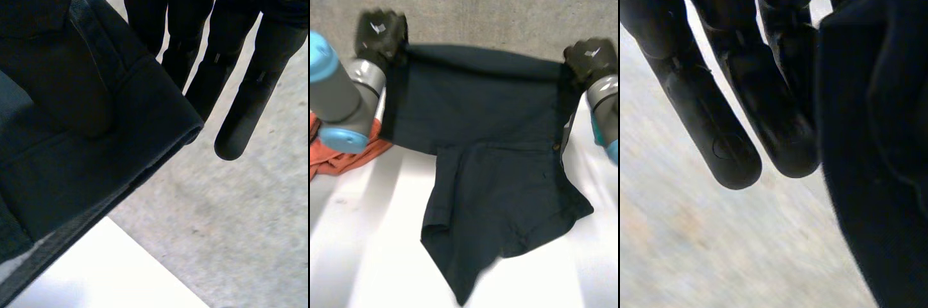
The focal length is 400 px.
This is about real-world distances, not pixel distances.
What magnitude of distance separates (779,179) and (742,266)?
4.59 inches

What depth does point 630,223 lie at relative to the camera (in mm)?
505

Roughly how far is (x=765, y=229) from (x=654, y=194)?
0.466 ft

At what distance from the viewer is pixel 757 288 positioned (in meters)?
0.477

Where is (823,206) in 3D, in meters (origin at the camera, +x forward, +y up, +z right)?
(0.503, -0.068, 0.064)

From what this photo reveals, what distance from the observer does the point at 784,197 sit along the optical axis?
0.507 meters

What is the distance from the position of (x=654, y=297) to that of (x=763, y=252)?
0.441 ft

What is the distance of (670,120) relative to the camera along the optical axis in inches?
21.32

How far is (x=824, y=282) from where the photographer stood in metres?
0.475

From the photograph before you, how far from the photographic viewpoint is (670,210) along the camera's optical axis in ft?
1.665

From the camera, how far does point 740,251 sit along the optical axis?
49.0cm

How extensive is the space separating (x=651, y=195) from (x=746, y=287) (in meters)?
0.162

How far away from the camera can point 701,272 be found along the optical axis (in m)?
0.485

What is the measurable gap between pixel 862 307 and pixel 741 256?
6.39 inches

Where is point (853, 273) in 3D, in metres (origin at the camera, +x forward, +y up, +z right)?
(0.478, -0.149, 0.099)

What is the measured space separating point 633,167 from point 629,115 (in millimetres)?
70

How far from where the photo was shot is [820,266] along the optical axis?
481 millimetres

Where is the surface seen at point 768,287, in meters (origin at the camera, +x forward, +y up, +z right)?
(0.476, -0.162, -0.006)
